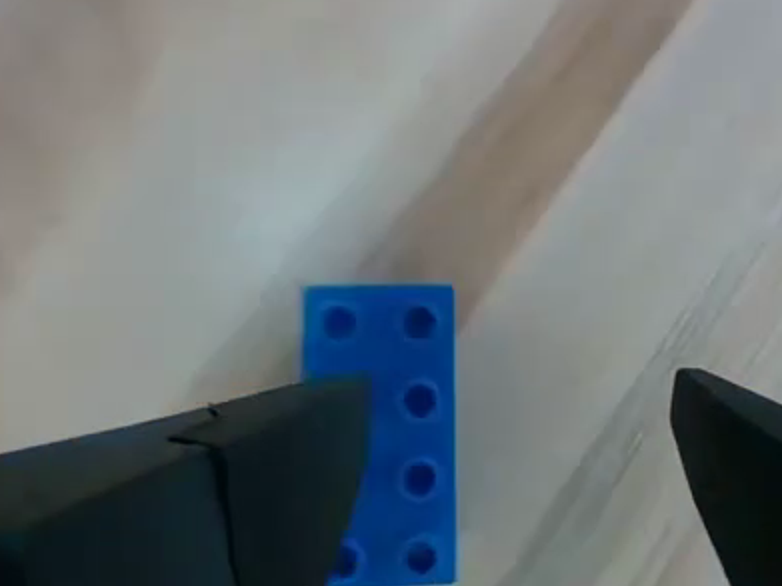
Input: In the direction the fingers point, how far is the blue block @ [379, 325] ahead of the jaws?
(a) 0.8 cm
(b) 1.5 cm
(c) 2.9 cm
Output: c
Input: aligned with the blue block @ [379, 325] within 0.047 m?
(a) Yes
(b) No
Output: a
